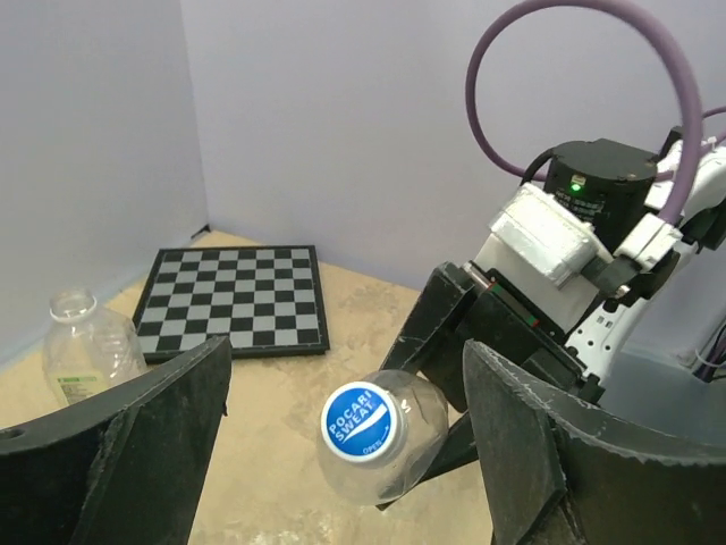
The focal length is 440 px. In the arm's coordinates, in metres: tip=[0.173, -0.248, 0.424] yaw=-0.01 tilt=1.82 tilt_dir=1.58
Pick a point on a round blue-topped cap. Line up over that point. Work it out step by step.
Round blue-topped cap: at (359, 419)
Spot straight below the gripper: (342, 405)
Gap right in the picture ~ 0.006 m
Gap up in the picture ~ -0.005 m
Picture right, in the arm's axes = (cos(yaw), sin(yaw)) = (cos(-0.01), sin(-0.01)) = (1.000, -0.010)
Picture up, in the arm's axes = (-sin(yaw), cos(yaw)) = (0.010, 1.000)
Move = gap right * picture right + gap up * picture up = 0.006 * (1.000, -0.010) + (-0.005) * (0.010, 1.000) = (0.006, -0.005) m
Target = tip + move = (0.173, -0.248) + (0.006, -0.005) = (0.179, -0.253) m
Length of the move = sqrt(0.006**2 + (-0.005)**2) = 0.008 m
Lined up to begin with (within 0.02 m)? 0.008 < 0.02, so yes
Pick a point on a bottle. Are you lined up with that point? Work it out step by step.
Bottle: at (383, 422)
Spot straight below the gripper: (342, 405)
Gap right in the picture ~ 0.015 m
Gap up in the picture ~ -0.008 m
Picture right, in the arm's axes = (cos(yaw), sin(yaw)) = (cos(-0.01), sin(-0.01)) = (1.000, -0.010)
Picture up, in the arm's axes = (-sin(yaw), cos(yaw)) = (0.010, 1.000)
Move = gap right * picture right + gap up * picture up = 0.015 * (1.000, -0.010) + (-0.008) * (0.010, 1.000) = (0.015, -0.008) m
Target = tip + move = (0.173, -0.248) + (0.015, -0.008) = (0.188, -0.256) m
Length of the move = sqrt(0.015**2 + (-0.008)**2) = 0.017 m
Lined up (within 0.02 m)? 0.017 < 0.02, so yes
